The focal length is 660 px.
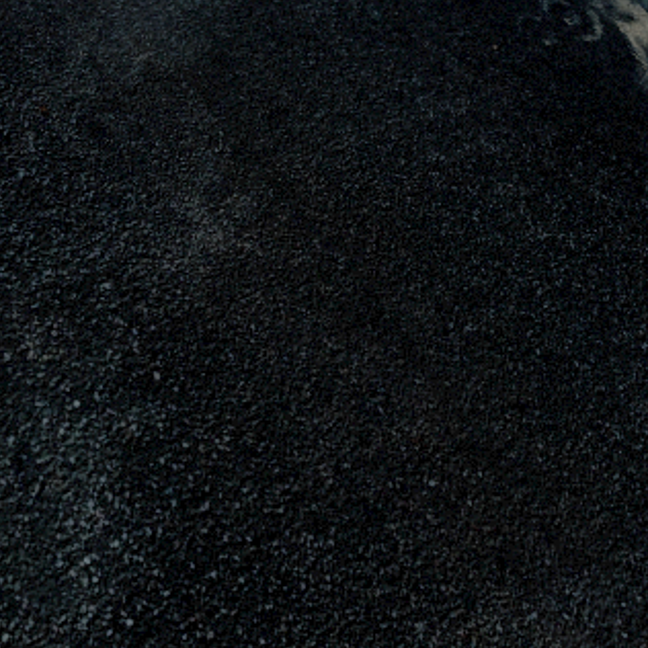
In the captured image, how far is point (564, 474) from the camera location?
156 centimetres

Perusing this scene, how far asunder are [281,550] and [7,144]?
45.8 inches

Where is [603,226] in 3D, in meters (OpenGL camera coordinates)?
(0.82, 0.27, -2.13)

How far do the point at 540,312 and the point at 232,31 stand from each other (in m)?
1.25

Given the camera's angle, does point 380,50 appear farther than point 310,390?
Yes

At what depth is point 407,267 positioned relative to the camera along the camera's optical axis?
1.77m

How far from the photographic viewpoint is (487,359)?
1677 millimetres

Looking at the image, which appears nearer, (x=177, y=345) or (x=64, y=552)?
(x=64, y=552)

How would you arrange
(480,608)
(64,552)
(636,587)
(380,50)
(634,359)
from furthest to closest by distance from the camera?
(380,50) > (634,359) > (636,587) > (480,608) > (64,552)

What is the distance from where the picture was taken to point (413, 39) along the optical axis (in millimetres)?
2388

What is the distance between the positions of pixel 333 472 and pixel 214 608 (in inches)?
14.8

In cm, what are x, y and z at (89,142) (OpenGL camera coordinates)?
(-60, 45, -165)

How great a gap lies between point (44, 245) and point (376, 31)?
4.73 feet

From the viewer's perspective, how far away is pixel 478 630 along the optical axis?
1272 millimetres

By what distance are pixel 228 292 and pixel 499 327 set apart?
705mm

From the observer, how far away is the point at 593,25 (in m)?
2.85

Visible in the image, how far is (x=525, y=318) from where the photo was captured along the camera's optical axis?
1.80m

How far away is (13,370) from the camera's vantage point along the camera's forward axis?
4.07ft

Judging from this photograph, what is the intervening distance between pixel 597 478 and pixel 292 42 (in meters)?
1.55

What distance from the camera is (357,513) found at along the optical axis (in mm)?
1324

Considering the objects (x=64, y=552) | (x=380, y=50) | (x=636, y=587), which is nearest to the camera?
(x=64, y=552)

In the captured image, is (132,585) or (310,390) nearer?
(132,585)

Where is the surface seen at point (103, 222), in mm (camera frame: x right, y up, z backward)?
(-527, 234, -1523)
